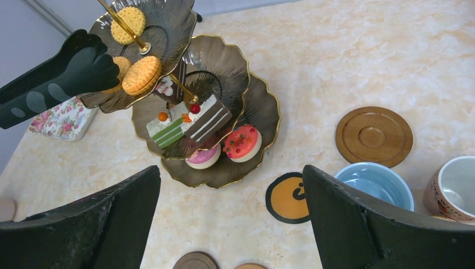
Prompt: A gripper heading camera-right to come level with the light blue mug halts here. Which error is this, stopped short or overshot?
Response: stopped short

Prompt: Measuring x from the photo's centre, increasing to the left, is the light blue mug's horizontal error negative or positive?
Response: negative

